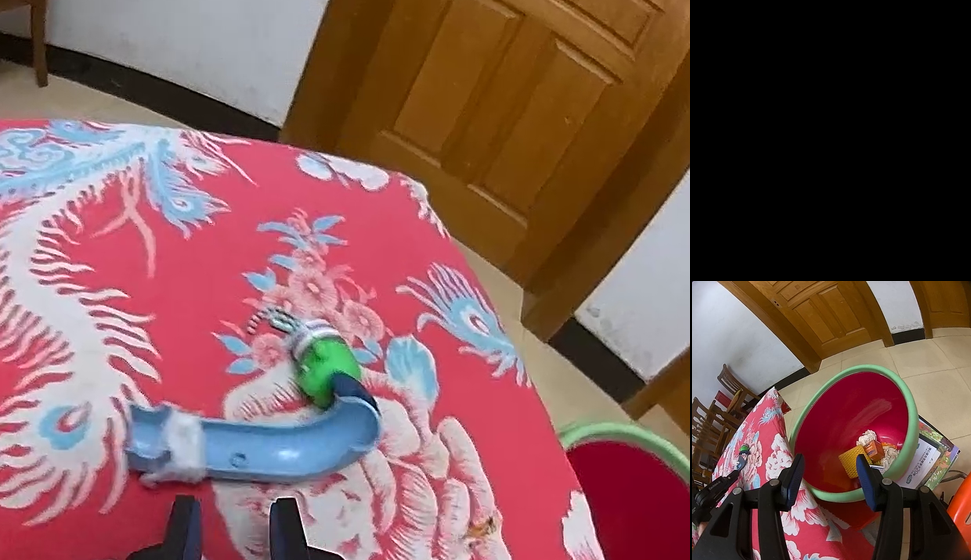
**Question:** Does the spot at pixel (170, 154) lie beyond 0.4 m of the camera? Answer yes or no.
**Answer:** No.

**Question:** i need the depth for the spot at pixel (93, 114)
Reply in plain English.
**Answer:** The camera is 1.35 m from the spot at pixel (93, 114).

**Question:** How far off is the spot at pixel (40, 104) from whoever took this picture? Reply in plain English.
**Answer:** Approximately 1.32 m.

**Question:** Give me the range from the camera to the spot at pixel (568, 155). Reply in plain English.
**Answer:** I'd say 1.30 m.

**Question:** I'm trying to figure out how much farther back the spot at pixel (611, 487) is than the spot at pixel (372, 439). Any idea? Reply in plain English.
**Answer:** Something like 0.18 m.

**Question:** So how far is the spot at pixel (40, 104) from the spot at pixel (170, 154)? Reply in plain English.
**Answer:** About 1.47 m apart.

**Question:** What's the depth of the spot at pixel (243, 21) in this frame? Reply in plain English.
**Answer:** About 1.24 m from the camera.

